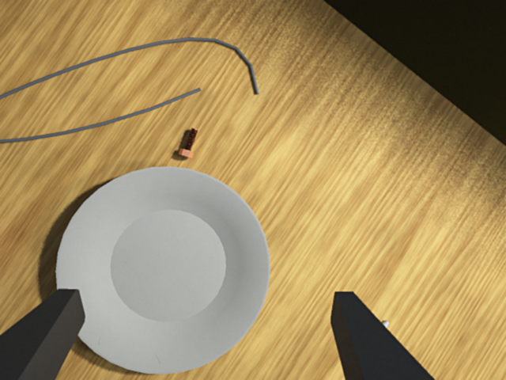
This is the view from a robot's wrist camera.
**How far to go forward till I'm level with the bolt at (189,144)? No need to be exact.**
0.28 metres

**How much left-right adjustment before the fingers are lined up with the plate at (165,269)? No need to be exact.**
left by 0.08 metres

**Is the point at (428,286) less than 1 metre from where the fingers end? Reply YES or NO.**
YES

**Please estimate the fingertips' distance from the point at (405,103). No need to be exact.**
0.38 metres

